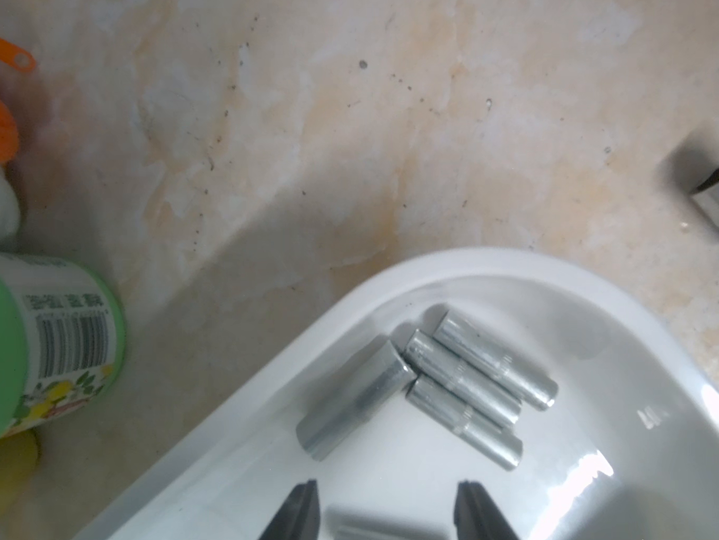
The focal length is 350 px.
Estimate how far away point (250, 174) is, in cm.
14.7
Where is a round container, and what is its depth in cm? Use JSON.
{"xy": [14, 323], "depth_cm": 11.1}
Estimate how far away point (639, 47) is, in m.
0.132
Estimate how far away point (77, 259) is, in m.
0.155
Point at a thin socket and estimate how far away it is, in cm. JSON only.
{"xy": [488, 354], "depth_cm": 13.1}
